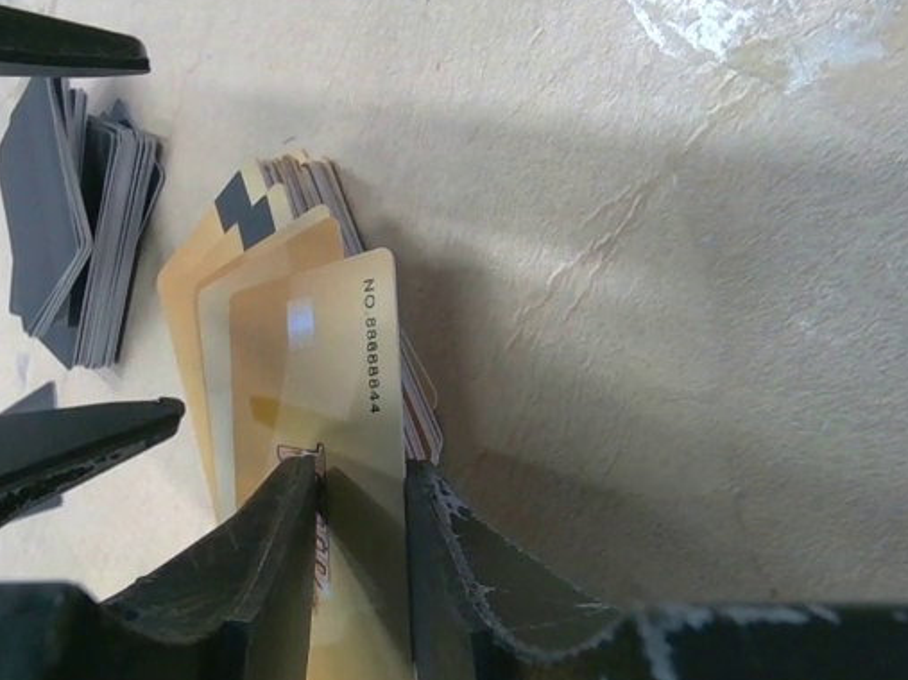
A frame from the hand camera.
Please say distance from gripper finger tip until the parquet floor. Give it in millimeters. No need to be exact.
No parquet floor in view, so I can't say.

